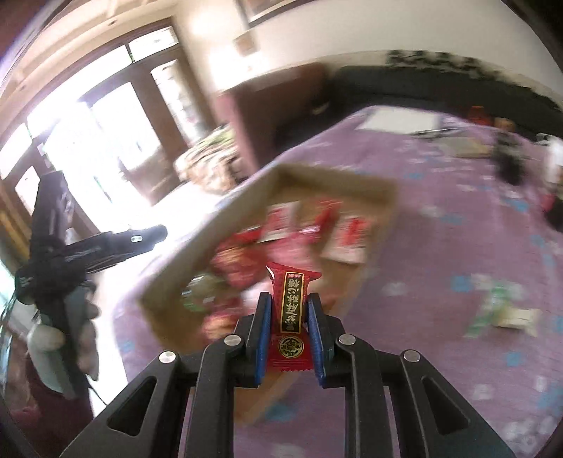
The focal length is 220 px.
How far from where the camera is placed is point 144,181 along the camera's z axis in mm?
2409

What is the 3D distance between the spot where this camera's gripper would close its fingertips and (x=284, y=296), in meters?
0.016

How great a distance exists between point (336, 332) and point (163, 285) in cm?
24.9

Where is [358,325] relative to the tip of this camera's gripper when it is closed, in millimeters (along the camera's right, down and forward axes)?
(63, 37, 48)

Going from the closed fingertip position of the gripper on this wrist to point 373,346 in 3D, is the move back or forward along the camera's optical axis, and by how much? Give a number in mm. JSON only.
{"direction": "forward", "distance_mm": 31}

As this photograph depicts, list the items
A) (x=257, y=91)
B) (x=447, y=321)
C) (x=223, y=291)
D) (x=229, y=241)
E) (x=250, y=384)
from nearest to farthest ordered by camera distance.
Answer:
(x=250, y=384)
(x=447, y=321)
(x=223, y=291)
(x=229, y=241)
(x=257, y=91)

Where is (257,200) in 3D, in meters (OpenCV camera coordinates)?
(-0.047, -0.066, 0.337)

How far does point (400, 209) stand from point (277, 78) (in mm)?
1392

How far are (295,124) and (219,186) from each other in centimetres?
93.2

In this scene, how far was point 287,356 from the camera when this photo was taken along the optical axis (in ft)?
0.322

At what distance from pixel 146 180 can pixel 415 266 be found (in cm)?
315.7

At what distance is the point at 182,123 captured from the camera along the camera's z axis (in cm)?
253.0

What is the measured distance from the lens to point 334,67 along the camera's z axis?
53.55 inches

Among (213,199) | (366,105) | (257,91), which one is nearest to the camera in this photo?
(257,91)

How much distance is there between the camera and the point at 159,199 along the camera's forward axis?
264.2 centimetres

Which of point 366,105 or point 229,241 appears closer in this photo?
point 229,241

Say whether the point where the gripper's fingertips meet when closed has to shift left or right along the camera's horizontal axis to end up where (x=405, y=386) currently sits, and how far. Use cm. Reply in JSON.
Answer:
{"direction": "right", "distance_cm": 4.0}

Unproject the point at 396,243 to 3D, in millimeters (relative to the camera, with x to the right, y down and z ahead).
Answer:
(123, 1, 223)

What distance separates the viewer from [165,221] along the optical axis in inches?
82.14

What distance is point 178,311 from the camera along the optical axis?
0.785ft

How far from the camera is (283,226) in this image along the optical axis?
273mm

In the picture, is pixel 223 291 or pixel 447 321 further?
pixel 223 291

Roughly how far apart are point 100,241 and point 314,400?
0.689ft

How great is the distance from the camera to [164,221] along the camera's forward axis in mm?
2097

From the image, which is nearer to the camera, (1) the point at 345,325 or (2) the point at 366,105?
(1) the point at 345,325

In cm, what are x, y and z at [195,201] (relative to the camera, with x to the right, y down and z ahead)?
(-95.7, -43.1, 211.7)

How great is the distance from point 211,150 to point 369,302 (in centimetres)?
215.7
